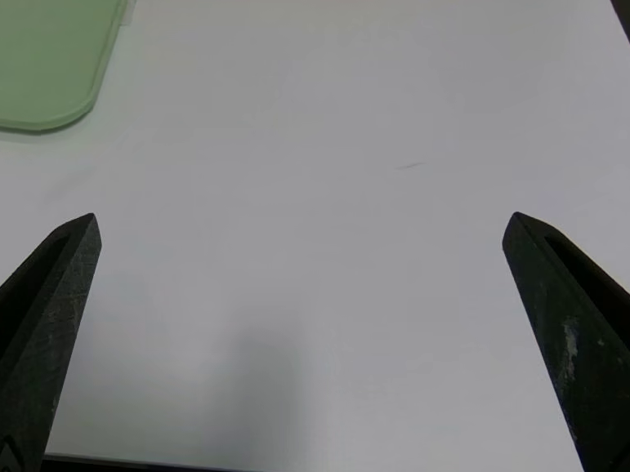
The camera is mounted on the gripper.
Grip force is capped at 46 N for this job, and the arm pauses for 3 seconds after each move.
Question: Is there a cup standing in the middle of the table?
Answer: No, there isn't.

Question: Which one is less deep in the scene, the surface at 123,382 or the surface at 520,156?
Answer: surface at 123,382

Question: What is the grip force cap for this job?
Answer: The grip force cap is 46 N.

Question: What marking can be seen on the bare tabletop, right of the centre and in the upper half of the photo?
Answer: There is a short, faint, thin dark line.

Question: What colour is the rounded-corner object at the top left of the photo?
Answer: It is light green.

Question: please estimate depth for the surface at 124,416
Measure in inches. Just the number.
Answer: 8.8

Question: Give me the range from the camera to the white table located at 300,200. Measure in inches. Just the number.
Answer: 12.0

